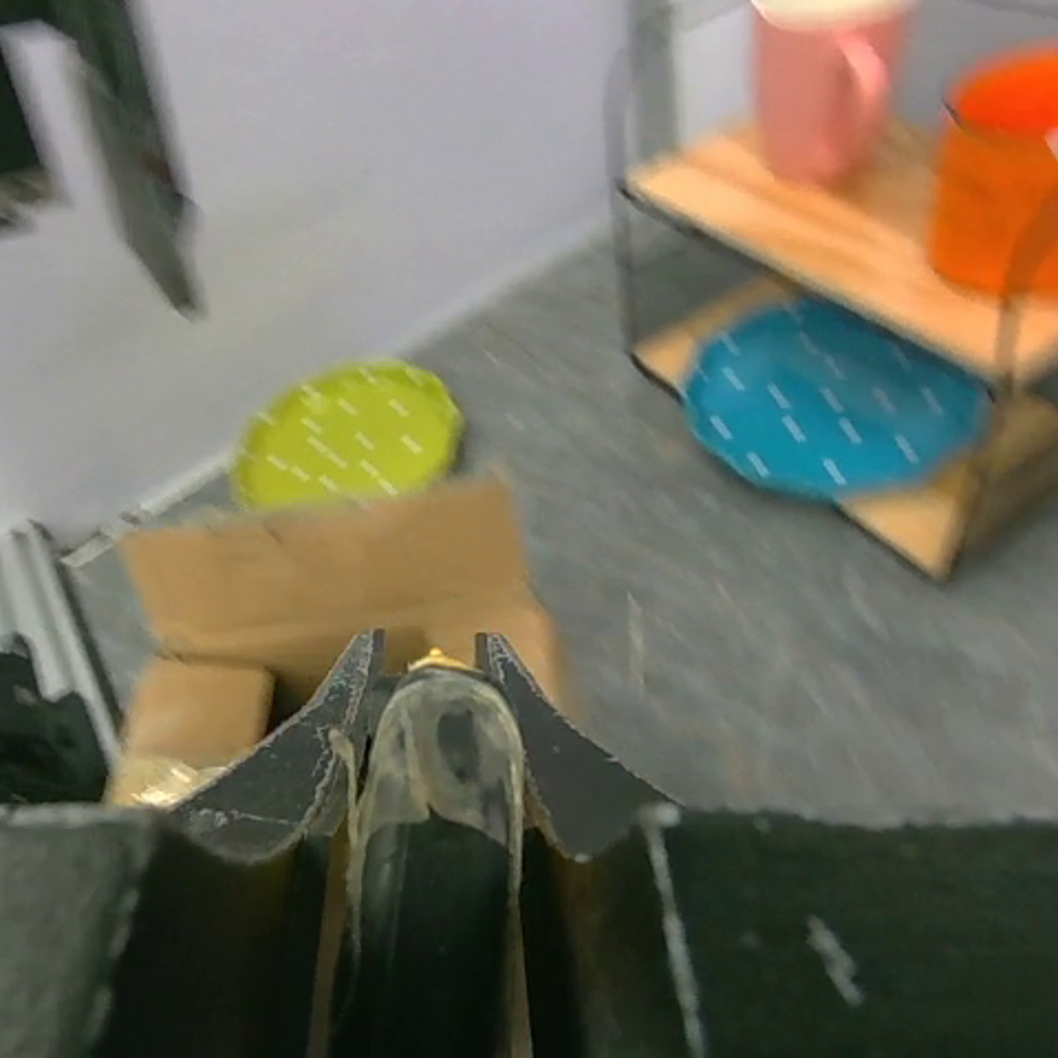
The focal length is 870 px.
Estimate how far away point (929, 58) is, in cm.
58.1
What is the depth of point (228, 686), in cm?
35.2
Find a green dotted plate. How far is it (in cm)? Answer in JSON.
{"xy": [362, 430], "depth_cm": 73.4}
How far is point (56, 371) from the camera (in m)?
0.714
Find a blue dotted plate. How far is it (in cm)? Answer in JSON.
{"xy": [807, 397], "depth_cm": 61.2}
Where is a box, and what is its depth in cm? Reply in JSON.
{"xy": [254, 600], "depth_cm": 34.4}
